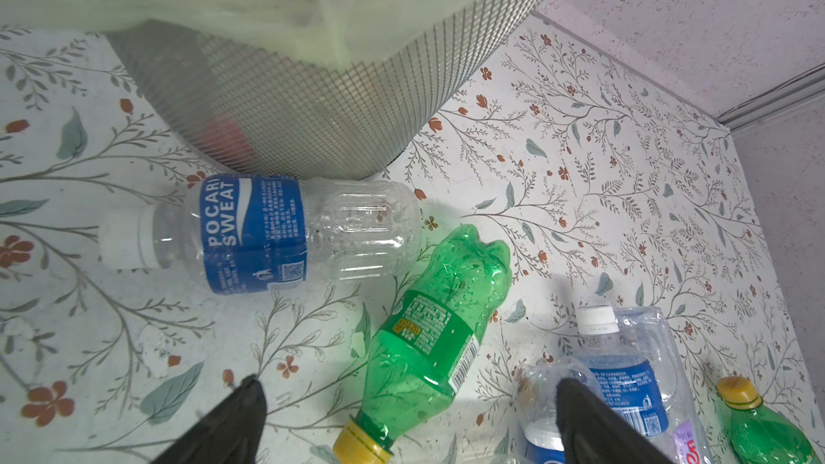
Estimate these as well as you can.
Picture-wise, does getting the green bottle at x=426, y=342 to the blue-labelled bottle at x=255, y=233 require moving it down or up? Up
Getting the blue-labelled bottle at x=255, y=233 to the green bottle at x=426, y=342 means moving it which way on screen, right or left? Right
